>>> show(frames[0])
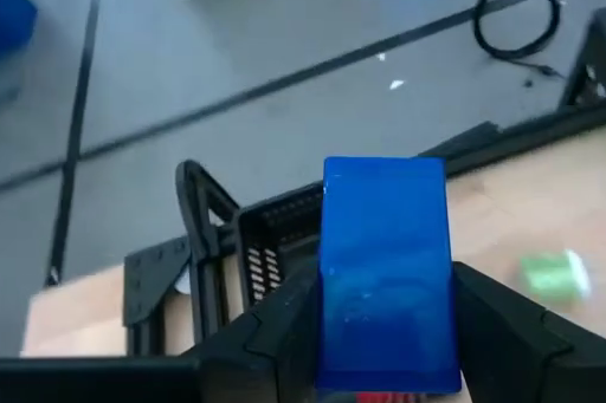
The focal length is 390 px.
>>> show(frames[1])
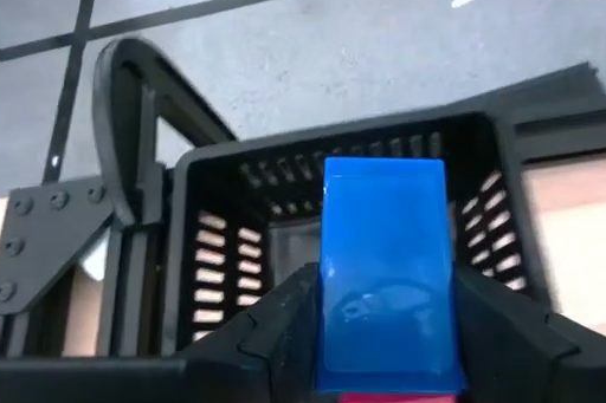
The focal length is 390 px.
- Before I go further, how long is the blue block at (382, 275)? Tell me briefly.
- Maybe 6.0 centimeters.
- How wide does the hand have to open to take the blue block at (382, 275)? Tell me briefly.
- Around 3.2 centimeters across.
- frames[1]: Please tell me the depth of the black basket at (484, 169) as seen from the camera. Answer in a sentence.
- It's roughly 12.5 centimeters from the lens.
